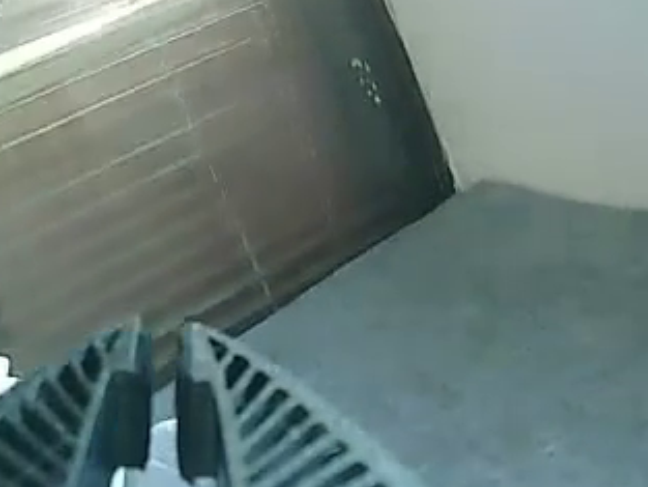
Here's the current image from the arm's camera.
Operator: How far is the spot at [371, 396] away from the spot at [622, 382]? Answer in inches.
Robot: 5.7in
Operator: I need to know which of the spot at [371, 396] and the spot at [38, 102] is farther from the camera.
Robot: the spot at [38, 102]
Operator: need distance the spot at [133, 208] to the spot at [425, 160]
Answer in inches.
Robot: 10.8in
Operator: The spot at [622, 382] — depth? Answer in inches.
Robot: 20.0in
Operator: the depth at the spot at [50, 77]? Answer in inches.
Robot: 27.4in
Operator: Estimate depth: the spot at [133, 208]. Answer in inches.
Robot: 29.1in
